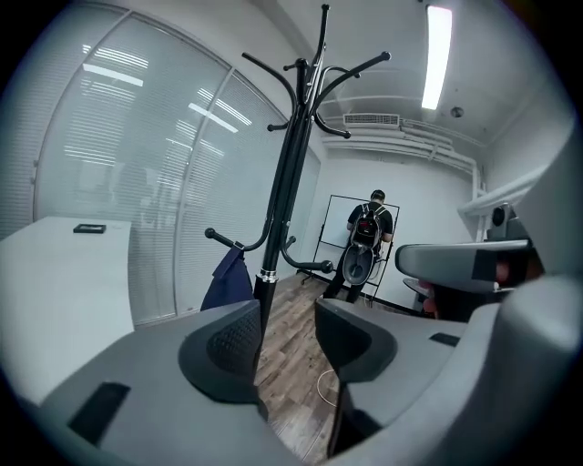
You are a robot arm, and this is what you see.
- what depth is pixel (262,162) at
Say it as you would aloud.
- four feet
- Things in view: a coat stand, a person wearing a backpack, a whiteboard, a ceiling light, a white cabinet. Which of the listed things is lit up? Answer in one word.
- Light
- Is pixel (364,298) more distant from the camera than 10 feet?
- no
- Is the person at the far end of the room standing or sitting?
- The person is standing.
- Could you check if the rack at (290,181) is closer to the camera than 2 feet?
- yes
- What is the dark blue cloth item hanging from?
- The black coat stand
